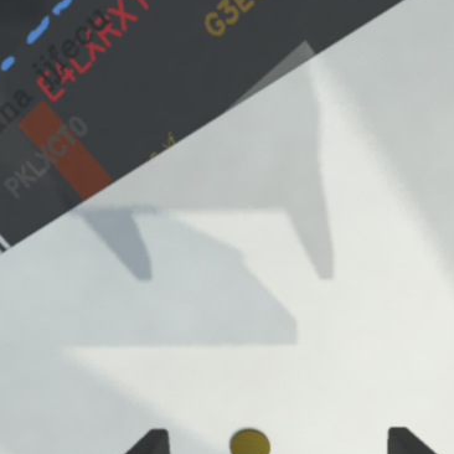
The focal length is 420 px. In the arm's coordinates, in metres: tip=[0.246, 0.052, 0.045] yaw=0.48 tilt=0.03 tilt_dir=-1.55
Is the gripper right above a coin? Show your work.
Coin: pixel (249, 447)
Going straight down, the gripper lands at: (277, 360)
Gap right in the image ~ -0.016 m
Gap up in the image ~ -0.051 m
Image right, in the arm's axes = (cos(yaw), sin(yaw)) = (cos(0.48), sin(0.48)) = (0.887, 0.462)
Image up, in the arm's axes = (-sin(yaw), cos(yaw)) = (-0.462, 0.887)
Move = gap right * image right + gap up * image up = -0.016 * (0.887, 0.462) + (-0.051) * (-0.462, 0.887) = (0.009, -0.053) m
Target = tip + move = (0.246, 0.052) + (0.009, -0.053) = (0.255, -0.001) m
Distance to move = sqrt(0.009**2 + (-0.053)**2) = 0.054 m
Lined up (within 0.02 m)? 0.054 >= 0.02, so no
